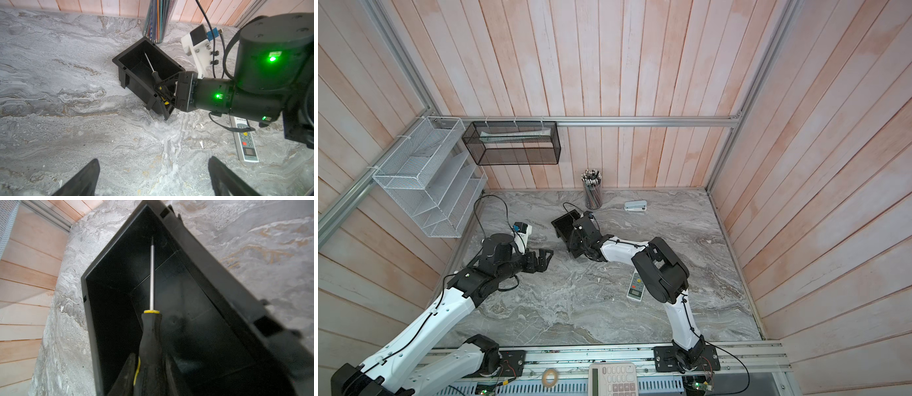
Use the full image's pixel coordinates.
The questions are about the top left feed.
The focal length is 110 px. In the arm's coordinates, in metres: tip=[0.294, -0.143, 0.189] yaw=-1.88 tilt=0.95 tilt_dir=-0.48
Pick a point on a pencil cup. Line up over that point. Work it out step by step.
Pencil cup: pixel (158, 20)
Spot straight below the gripper: (134, 160)
Error right in the picture ≈ 0.039 m
Error up in the picture ≈ 0.370 m
Picture right, in the arm's axes = (cos(yaw), sin(yaw)) = (cos(-1.88), sin(-1.88)) = (-0.304, -0.953)
Picture up, in the arm's axes = (-sin(yaw), cos(yaw)) = (0.953, -0.304)
Move = error right × picture right + error up × picture up = 0.039 × (-0.304, -0.953) + 0.370 × (0.953, -0.304) = (0.341, -0.150) m
New position = tip + move = (0.294, -0.143) + (0.341, -0.150) = (0.635, -0.293) m
Distance to move = √(0.341² + (-0.150)²) = 0.373 m
Already lined up (within 0.02 m)? 0.373 ≥ 0.02, so no
